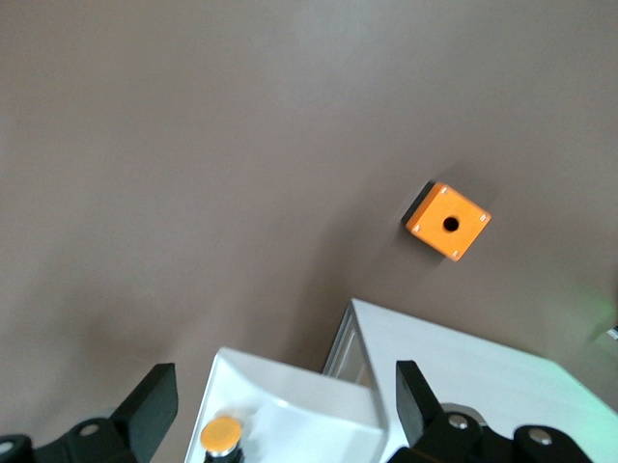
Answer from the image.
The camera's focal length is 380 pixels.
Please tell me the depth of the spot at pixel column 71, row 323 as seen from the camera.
591 millimeters
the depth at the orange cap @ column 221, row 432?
353 millimeters
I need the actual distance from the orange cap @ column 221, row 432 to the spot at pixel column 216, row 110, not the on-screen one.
391 millimeters
